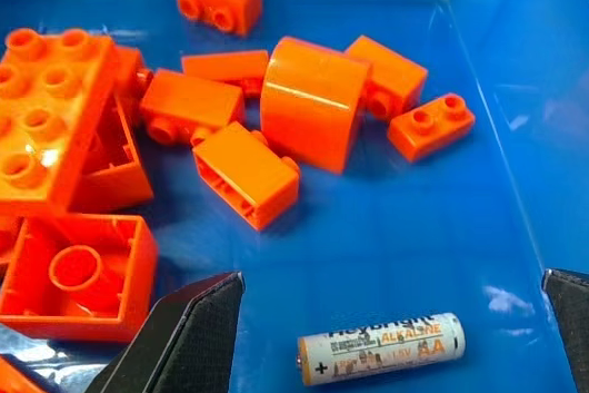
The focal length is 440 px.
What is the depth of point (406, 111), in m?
0.169
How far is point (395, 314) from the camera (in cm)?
13.6
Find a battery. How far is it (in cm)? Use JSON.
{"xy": [339, 355], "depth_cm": 11.9}
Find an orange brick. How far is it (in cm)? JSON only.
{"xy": [40, 105], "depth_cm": 12.1}
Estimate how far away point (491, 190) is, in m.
0.162
